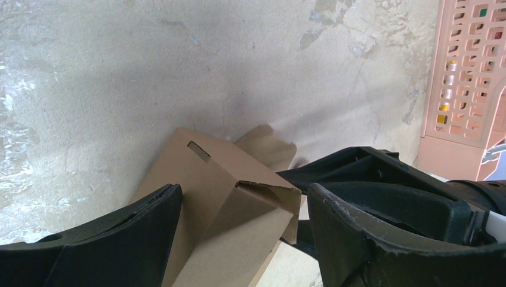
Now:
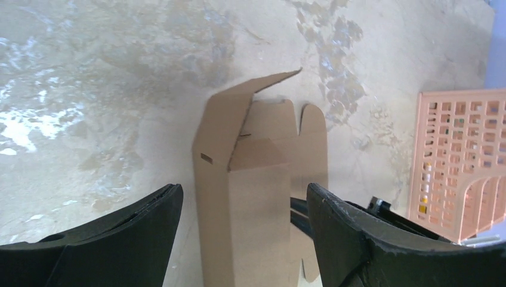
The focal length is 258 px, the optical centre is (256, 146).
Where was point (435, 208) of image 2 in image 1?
[458, 117]
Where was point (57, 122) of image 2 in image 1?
out of view
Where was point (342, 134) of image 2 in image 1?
[336, 40]
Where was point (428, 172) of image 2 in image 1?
[452, 73]
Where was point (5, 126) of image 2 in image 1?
out of view
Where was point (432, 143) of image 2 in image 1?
[459, 32]
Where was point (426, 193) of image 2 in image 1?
[447, 99]
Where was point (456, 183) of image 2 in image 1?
[488, 82]
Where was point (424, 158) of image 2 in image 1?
[448, 55]
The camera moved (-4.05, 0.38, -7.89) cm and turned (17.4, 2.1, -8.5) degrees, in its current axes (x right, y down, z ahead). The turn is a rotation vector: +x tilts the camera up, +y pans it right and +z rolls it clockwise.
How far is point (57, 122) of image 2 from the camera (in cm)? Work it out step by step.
Match in image 1: out of view, so can't triangulate
Depth by eye ≈ 19.6 cm
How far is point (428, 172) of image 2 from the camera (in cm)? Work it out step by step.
Match in image 1: (452, 73)
Lens distortion: small
Corrected for the turn = (452, 73) rotated by (-17.4, -2.1, 8.5) degrees = (436, 181)
Shift in y = 181 - 172 = 9 px, too small to triangulate
Depth by eye ≈ 47.1 cm
